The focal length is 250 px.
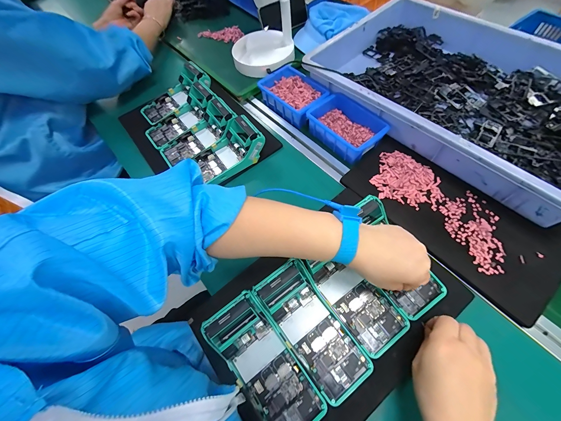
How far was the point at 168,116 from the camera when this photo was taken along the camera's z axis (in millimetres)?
557

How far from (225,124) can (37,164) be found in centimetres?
45.3

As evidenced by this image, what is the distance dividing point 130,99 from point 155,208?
56.5 cm

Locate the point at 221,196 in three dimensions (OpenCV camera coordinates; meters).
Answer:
(-0.064, -0.016, 0.270)

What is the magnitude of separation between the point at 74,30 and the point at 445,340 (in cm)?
75.8

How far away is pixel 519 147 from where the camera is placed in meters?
0.436

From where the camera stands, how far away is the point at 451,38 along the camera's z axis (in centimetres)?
57.8

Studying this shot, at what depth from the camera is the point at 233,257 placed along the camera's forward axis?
0.288 meters

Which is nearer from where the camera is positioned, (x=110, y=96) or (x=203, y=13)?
(x=110, y=96)

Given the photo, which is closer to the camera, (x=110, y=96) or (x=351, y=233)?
(x=351, y=233)

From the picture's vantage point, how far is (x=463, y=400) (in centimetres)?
23.7

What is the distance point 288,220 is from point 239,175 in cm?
25.7

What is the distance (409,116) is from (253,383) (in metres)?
0.478

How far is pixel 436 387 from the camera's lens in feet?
0.835

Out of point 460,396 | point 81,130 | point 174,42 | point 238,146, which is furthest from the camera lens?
point 174,42

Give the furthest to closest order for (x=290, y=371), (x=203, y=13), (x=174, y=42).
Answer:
(x=203, y=13) > (x=174, y=42) > (x=290, y=371)

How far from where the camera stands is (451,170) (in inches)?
17.35

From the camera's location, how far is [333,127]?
0.517 metres

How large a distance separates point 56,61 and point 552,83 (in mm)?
946

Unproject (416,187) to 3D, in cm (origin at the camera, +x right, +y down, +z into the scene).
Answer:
(24.3, -4.1, 44.1)

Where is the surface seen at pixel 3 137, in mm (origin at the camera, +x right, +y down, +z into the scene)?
(-554, -145, 493)

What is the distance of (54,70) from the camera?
0.461 m

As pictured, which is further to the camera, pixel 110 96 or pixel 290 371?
pixel 110 96
